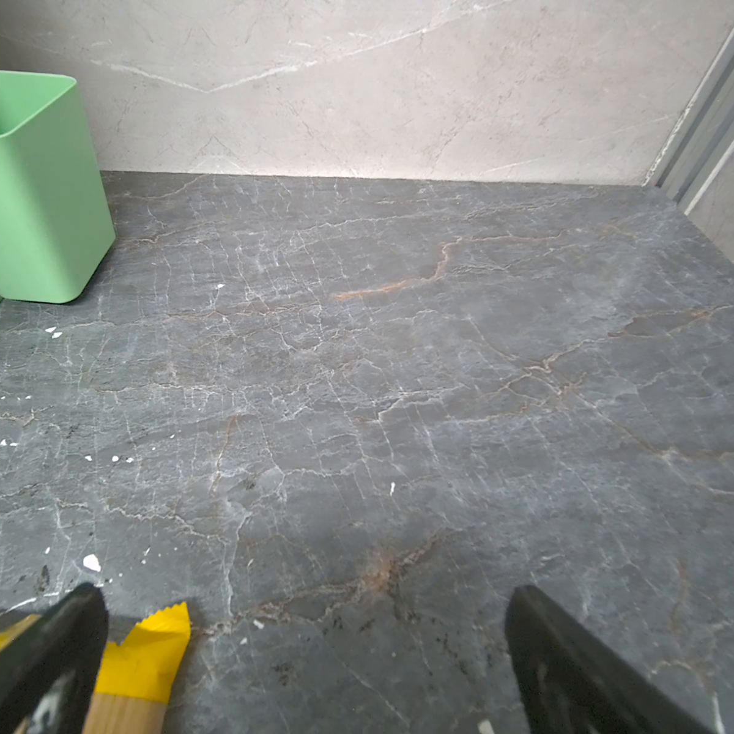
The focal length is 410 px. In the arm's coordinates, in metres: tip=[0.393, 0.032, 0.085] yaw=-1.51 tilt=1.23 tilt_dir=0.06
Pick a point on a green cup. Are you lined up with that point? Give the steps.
Green cup: at (7, 185)
Going straight down, the gripper lands at: (313, 669)
Error right in the image ≈ -0.158 m
Error up in the image ≈ 0.177 m
Image right, in the arm's axes = (cos(yaw), sin(yaw)) = (cos(-1.51), sin(-1.51)) = (0.061, -0.998)
Image up, in the arm's axes = (-sin(yaw), cos(yaw)) = (0.998, 0.061)
Move = error right · image right + error up · image up = -0.158 · (0.061, -0.998) + 0.177 · (0.998, 0.061) = (0.167, 0.168) m
Target = tip + move = (0.393, 0.032) + (0.167, 0.168) = (0.560, 0.200) m
Distance to move = √(0.167² + 0.168²) = 0.237 m
Lined up (within 0.02 m)? 0.237 ≥ 0.02, so no
